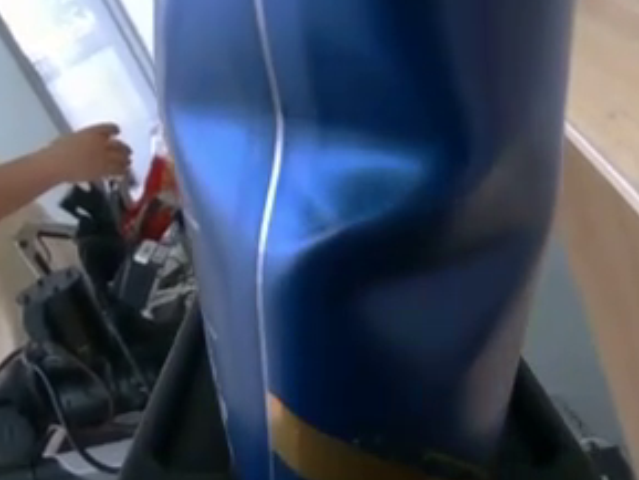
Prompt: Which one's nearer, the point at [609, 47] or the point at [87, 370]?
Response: point at [87, 370]

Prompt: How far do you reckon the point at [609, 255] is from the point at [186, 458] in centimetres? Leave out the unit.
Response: 115.3

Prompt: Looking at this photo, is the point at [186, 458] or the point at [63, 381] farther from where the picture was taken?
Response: point at [63, 381]

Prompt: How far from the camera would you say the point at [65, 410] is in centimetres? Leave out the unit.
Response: 56.0

